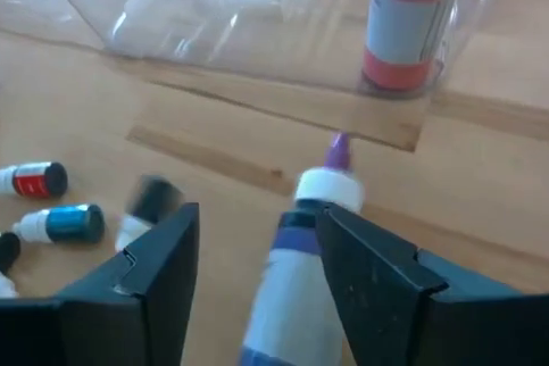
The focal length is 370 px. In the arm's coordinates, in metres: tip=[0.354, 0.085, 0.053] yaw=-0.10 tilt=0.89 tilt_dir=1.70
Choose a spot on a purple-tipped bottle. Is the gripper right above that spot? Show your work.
Purple-tipped bottle: pixel (294, 333)
Going straight down, the gripper lands at: (287, 258)
Error right in the image ≈ 0.002 m
Error up in the image ≈ -0.027 m
Image right, in the arm's axes = (cos(yaw), sin(yaw)) = (cos(-0.10), sin(-0.10)) = (0.995, -0.100)
Image up, in the arm's axes = (-sin(yaw), cos(yaw)) = (0.100, 0.995)
Move = error right * image right + error up * image up = 0.002 * (0.995, -0.100) + (-0.027) * (0.100, 0.995) = (-0.001, -0.027) m
Target = tip + move = (0.354, 0.085) + (-0.001, -0.027) = (0.353, 0.058) m
Distance to move = sqrt((-0.001)^2 + (-0.027)^2) = 0.027 m
Lined up (within 0.02 m)? 0.027 >= 0.02, so no
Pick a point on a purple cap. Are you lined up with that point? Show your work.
Purple cap: pixel (338, 156)
Going straight down, the gripper lands at: (287, 258)
Error right in the image ≈ 0.026 m
Error up in the image ≈ 0.053 m
Image right, in the arm's axes = (cos(yaw), sin(yaw)) = (cos(-0.10), sin(-0.10)) = (0.995, -0.100)
Image up, in the arm's axes = (-sin(yaw), cos(yaw)) = (0.100, 0.995)
Move = error right * image right + error up * image up = 0.026 * (0.995, -0.100) + 0.053 * (0.100, 0.995) = (0.031, 0.050) m
Target = tip + move = (0.354, 0.085) + (0.031, 0.050) = (0.385, 0.135) m
Distance to move = sqrt(0.031^2 + 0.050^2) = 0.059 m
Lined up (within 0.02 m)? 0.059 >= 0.02, so no
